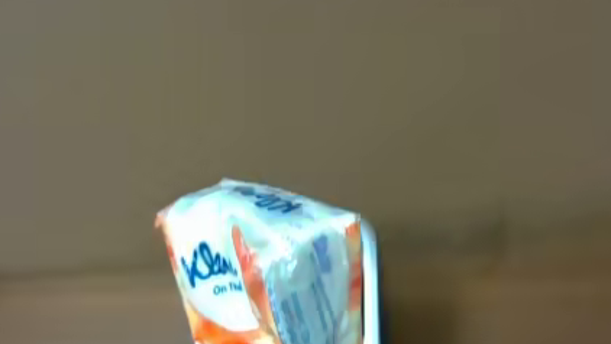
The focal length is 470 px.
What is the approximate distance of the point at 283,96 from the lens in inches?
12.43

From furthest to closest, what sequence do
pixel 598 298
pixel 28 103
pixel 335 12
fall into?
pixel 28 103 → pixel 598 298 → pixel 335 12

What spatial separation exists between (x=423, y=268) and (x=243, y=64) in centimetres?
20.9

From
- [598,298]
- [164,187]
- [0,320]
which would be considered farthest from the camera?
[0,320]

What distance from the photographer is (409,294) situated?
0.36 metres

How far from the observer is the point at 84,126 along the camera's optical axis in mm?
363

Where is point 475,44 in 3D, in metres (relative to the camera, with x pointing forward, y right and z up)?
(0.267, 0.096, 0.072)

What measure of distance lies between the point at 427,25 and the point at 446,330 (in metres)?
0.21

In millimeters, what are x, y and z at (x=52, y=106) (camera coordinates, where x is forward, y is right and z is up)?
(354, -188, 49)

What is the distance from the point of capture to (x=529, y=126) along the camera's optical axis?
0.30 m

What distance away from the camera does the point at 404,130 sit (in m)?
0.32

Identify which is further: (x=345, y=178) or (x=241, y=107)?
(x=345, y=178)

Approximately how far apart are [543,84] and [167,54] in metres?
0.23

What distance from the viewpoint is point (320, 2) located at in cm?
26.6

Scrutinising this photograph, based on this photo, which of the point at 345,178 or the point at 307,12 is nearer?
the point at 307,12

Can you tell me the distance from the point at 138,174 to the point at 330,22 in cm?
21.4

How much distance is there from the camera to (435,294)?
0.35m

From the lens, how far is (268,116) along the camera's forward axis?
1.081 ft

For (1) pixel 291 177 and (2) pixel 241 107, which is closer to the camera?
(2) pixel 241 107

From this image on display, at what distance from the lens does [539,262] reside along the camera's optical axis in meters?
0.34

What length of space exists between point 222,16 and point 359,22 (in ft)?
0.27

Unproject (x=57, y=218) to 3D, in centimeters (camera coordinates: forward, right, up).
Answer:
(45.8, -24.3, -4.6)

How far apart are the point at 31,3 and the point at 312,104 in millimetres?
184
